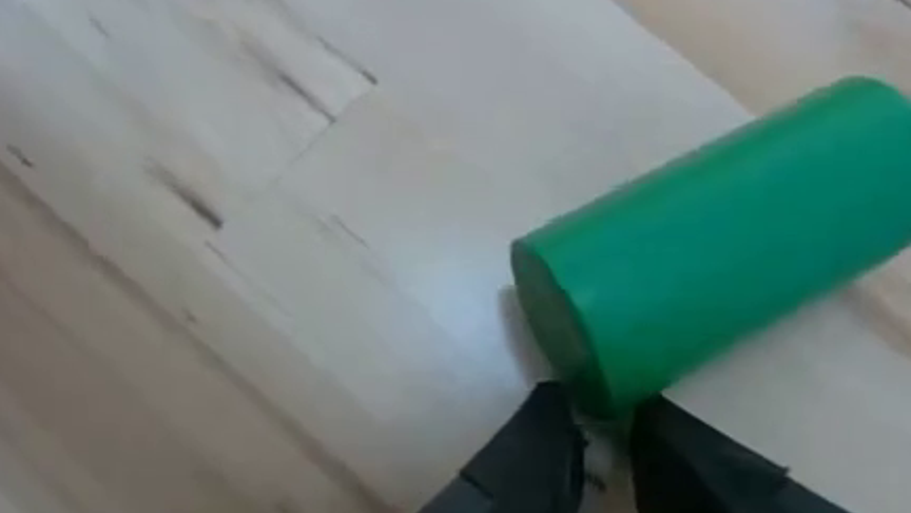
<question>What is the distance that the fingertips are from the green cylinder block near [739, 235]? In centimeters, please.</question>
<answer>3.6 cm</answer>
